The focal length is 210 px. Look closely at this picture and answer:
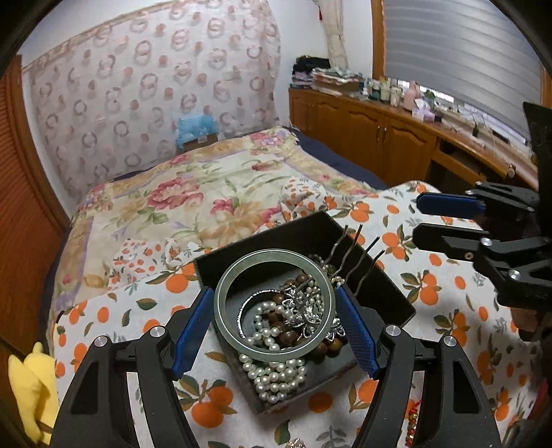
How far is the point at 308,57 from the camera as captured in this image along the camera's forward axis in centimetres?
147.0

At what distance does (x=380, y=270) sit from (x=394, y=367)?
0.107 m

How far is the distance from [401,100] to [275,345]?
1781 millimetres

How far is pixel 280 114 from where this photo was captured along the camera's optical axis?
1.962 meters

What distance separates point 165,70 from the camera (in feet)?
3.860

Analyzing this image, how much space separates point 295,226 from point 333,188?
69.2 centimetres

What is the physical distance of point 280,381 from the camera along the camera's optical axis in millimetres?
134

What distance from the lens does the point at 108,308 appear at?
18.3 centimetres

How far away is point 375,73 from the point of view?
1302mm

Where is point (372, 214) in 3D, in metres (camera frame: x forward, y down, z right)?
(0.276, -0.028, 0.136)

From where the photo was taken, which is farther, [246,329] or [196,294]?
[196,294]

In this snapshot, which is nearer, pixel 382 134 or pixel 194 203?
pixel 194 203

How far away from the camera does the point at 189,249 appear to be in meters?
0.528

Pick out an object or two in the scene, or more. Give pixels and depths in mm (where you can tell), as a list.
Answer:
- wooden sideboard (380, 131): 1194 mm
- orange-print cloth (431, 283): 196 mm
- pale green jade bangle (228, 283)
- silver flower ornament (307, 310): 161 mm
- floral bedspread (193, 193): 857 mm
- yellow cloth (31, 386)

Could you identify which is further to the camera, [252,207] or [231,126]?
[231,126]

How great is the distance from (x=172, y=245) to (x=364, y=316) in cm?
59.6

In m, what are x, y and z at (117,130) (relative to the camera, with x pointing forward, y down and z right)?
(1.260, -0.885, -1.338)

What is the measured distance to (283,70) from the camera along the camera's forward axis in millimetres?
1650
